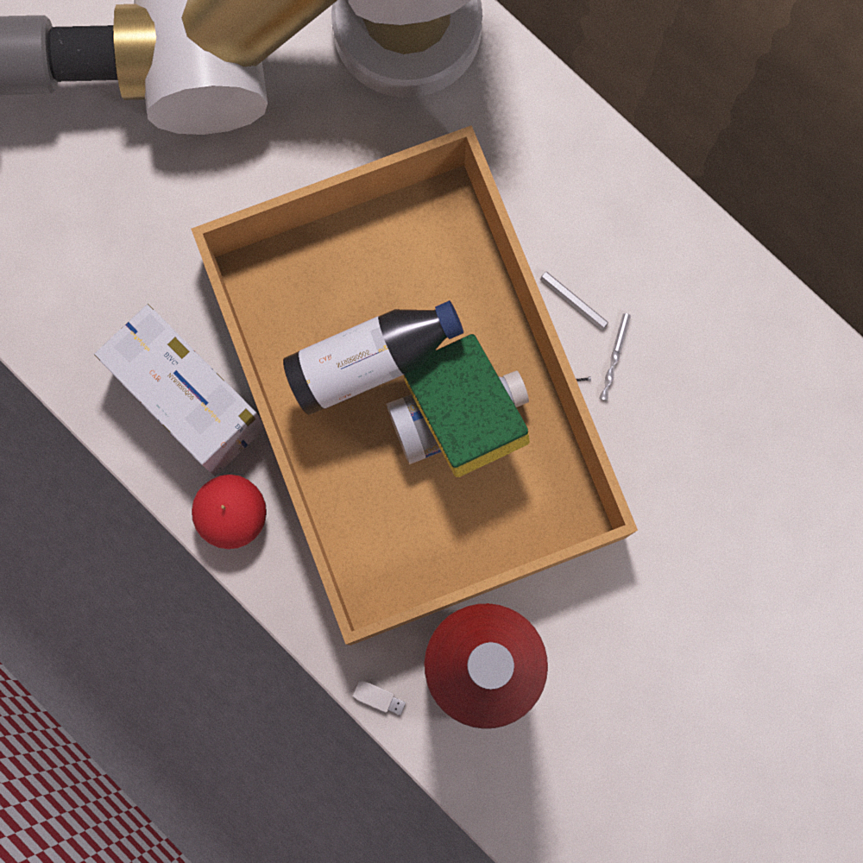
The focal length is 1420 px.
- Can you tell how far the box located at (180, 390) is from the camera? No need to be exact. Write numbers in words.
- One hundred nineteen centimetres
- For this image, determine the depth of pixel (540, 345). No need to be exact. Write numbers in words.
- One hundred twenty-six centimetres
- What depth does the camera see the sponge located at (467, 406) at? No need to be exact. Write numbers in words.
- One hundred eighteen centimetres
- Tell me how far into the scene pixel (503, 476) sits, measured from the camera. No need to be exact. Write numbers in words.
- One hundred twenty-six centimetres
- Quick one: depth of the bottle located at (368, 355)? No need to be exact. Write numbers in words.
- One hundred sixteen centimetres
